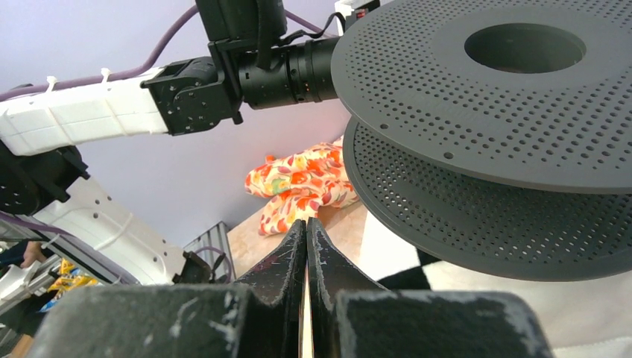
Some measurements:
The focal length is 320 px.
How much farther than the spool at (484, 96) is pixel (411, 218) from the camera? A rough figure will do.
=> Roughly 4cm
i need the depth for pixel (507, 87)
A rough figure will do.
=> Roughly 14cm
I'm wondering how far the spool at (484, 96) is from pixel (484, 206). A rough figure will do.
=> Roughly 7cm
how far between pixel (144, 257) and pixel (551, 42)
A rough figure will do.
=> Roughly 51cm
Work out whether pixel (238, 66) or pixel (551, 42) is the more distant one.
=> Pixel (238, 66)
